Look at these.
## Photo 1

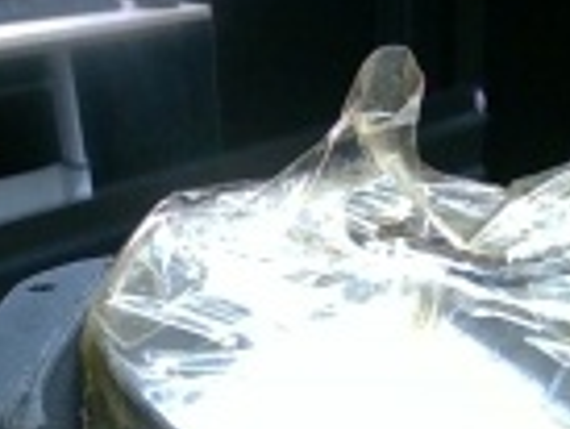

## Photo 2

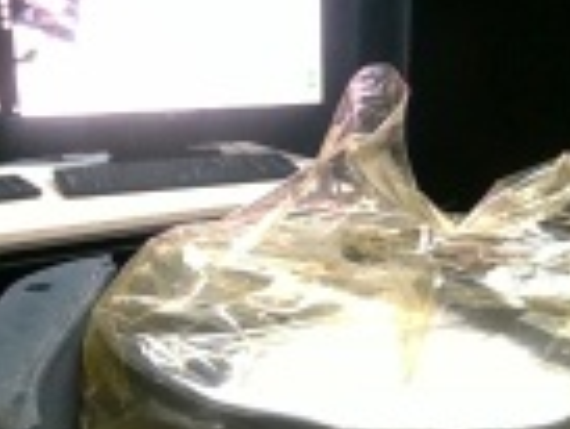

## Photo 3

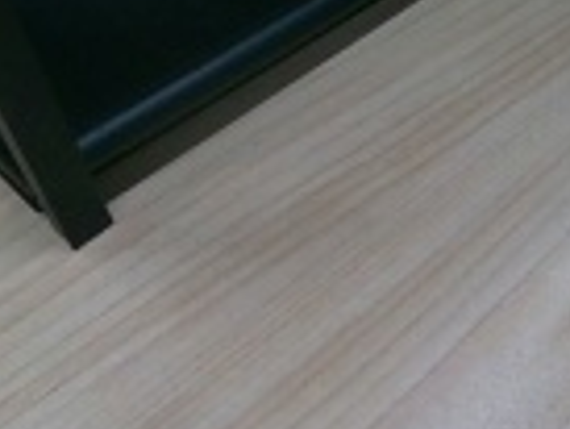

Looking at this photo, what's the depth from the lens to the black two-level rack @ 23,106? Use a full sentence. The black two-level rack @ 23,106 is at a depth of 0.12 m.
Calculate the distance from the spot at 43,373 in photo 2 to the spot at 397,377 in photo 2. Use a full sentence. A straight line from the spot at 43,373 in photo 2 to the spot at 397,377 in photo 2 would be 0.03 m long.
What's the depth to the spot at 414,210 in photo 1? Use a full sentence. The distance from the camera to the spot at 414,210 in photo 1 is 0.10 m.
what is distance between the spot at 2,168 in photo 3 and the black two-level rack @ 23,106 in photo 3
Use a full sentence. The distance of the spot at 2,168 in photo 3 from the black two-level rack @ 23,106 in photo 3 is about 0.03 m.
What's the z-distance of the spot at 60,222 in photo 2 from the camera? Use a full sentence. The spot at 60,222 in photo 2 appears at a camera distance of 1.47 m.
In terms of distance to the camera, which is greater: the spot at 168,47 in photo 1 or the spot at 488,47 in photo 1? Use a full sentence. Of the pair the spot at 168,47 in photo 1 and the spot at 488,47 in photo 1, the one farther out is the spot at 168,47 in photo 1.
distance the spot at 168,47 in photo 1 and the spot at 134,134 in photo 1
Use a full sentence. The spot at 134,134 in photo 1 lies at a distance from the spot at 168,47 in photo 1 of about 0.25 m.
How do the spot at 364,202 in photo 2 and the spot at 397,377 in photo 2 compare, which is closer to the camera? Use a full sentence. Between the spot at 364,202 in photo 2 and the spot at 397,377 in photo 2, the lens is nearest to the spot at 397,377 in photo 2.
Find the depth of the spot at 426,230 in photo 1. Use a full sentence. Measured from the camera, the spot at 426,230 in photo 1 is 0.09 m away.
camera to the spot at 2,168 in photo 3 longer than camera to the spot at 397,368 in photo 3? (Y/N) Y
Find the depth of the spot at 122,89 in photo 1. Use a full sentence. The camera's distance to the spot at 122,89 in photo 1 comes out to 2.18 m.
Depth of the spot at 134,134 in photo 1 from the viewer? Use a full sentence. The distance from the camera to the spot at 134,134 in photo 1 is 2.18 m.
